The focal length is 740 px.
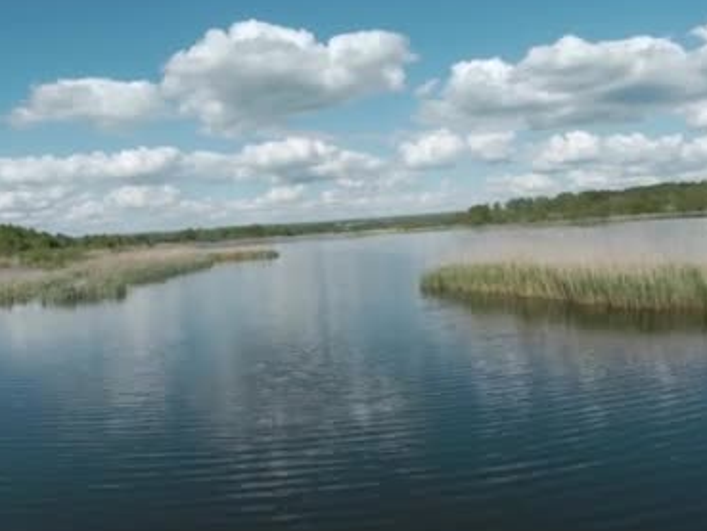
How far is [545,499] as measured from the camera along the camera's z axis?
760cm

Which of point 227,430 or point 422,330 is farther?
point 422,330

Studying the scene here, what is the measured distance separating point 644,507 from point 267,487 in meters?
3.95

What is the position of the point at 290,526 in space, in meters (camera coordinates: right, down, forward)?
(-0.61, 2.53, 7.27)

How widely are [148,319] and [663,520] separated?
2115 centimetres

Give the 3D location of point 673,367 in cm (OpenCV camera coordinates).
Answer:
(569, 180, 1328)

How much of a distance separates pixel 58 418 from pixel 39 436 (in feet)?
3.35

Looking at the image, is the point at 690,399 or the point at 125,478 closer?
the point at 125,478

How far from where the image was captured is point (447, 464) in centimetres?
882

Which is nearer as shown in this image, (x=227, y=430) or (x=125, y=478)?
(x=125, y=478)

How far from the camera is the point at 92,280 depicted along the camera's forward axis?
3961 cm

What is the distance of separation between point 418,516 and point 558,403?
4651mm

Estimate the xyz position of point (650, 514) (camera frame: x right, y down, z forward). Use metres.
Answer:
(2.80, 2.35, 7.08)

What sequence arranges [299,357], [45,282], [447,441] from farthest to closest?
1. [45,282]
2. [299,357]
3. [447,441]

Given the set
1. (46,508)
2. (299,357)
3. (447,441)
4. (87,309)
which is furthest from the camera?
(87,309)

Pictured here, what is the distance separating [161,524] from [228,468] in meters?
1.67

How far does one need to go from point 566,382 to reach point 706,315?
337 inches

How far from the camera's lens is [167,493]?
8.36m

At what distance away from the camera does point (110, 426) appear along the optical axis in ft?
37.7

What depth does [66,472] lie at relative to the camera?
370 inches

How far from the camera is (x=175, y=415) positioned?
11.9 m

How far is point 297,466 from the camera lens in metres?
9.06

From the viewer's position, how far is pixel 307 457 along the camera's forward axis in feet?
30.8
